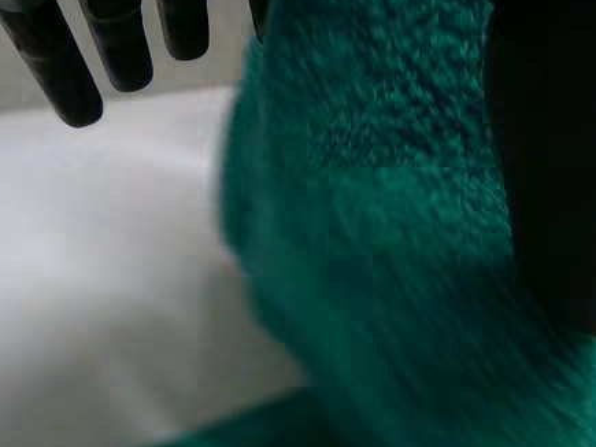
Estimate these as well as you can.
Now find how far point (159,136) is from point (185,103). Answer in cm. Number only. 20.9
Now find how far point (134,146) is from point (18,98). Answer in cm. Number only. 27.8
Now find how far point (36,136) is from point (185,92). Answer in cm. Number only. 36.1
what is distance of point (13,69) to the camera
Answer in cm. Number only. 65.9
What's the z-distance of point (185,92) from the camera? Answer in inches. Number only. 33.3
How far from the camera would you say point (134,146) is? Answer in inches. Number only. 19.7
